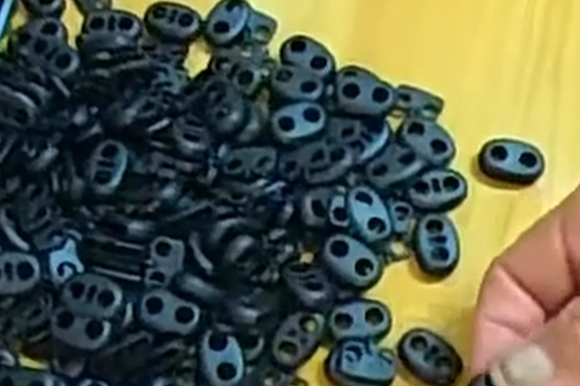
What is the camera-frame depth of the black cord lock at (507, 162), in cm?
35.8
